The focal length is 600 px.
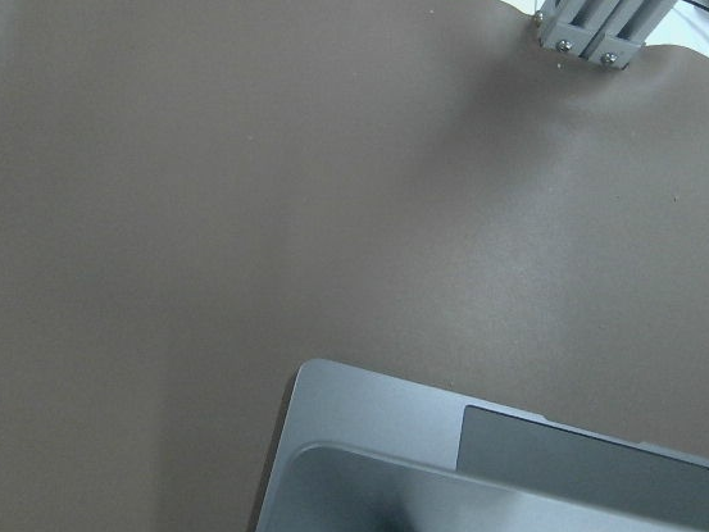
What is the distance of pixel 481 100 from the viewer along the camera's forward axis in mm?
384

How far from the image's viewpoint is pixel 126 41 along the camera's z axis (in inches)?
13.94

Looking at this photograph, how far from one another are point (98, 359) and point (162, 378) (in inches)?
1.23

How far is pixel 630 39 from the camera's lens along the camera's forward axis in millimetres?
394

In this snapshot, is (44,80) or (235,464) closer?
(235,464)

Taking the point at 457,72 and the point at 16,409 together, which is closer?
the point at 16,409

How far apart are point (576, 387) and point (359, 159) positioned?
176 millimetres

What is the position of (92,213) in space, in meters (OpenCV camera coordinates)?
(-0.135, -0.027, 0.310)

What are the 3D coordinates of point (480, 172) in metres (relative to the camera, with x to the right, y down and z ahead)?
(0.076, -0.057, 0.362)

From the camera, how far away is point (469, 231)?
0.345 meters

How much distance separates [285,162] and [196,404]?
14.2cm

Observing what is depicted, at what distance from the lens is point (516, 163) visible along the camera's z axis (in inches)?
14.54

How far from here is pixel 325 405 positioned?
0.286 m

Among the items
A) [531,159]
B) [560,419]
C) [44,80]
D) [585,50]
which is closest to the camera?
[560,419]

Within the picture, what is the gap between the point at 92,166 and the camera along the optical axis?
320 mm

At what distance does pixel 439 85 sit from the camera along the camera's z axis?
38.3 cm

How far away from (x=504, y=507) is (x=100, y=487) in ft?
0.601

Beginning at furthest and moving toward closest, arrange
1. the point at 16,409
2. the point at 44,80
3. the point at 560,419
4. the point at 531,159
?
the point at 531,159, the point at 44,80, the point at 560,419, the point at 16,409

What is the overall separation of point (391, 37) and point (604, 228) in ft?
0.596

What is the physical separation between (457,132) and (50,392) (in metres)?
0.265

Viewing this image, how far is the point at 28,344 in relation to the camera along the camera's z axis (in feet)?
0.920

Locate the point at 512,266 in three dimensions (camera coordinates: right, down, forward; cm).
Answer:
(9.0, 0.0, 34.1)

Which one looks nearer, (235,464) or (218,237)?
(235,464)
